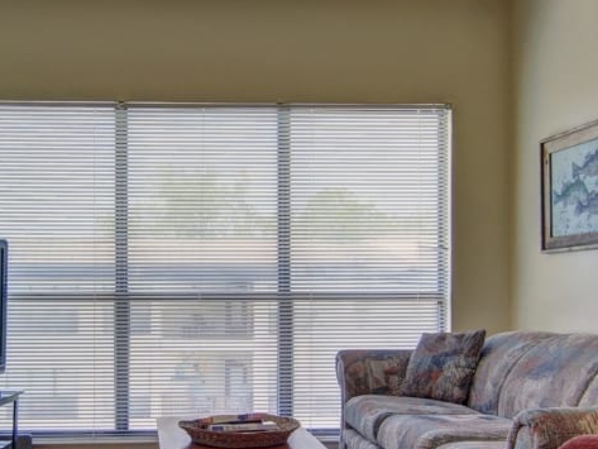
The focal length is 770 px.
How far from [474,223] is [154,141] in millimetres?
1940

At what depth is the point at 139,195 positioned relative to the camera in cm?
443

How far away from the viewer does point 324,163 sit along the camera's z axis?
4663 mm

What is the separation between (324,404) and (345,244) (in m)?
0.95

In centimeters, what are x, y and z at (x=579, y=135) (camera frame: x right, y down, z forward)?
(134, -42, 415)

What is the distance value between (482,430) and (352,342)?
1.54m

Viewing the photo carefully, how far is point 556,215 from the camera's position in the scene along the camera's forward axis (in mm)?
4339

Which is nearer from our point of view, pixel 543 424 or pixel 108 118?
pixel 543 424

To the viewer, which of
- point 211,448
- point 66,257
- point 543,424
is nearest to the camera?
point 543,424

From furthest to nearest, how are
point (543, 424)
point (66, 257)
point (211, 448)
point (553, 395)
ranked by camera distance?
1. point (66, 257)
2. point (553, 395)
3. point (211, 448)
4. point (543, 424)

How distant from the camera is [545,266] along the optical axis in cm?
447

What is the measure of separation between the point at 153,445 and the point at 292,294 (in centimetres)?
119

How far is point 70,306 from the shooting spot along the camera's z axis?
4288mm

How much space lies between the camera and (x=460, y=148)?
482 centimetres

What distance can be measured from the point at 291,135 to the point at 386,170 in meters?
0.60

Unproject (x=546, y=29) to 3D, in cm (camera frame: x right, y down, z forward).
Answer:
(129, -103, 456)

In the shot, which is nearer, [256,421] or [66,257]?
[256,421]

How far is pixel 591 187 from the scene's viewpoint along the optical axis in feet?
13.2

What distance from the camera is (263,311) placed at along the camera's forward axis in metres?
4.54

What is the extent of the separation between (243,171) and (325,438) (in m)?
1.63

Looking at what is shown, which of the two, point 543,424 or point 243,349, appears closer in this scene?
point 543,424

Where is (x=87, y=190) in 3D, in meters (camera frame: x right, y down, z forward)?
(-1.23, -0.20, 4.37)

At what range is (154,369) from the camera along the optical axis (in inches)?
172
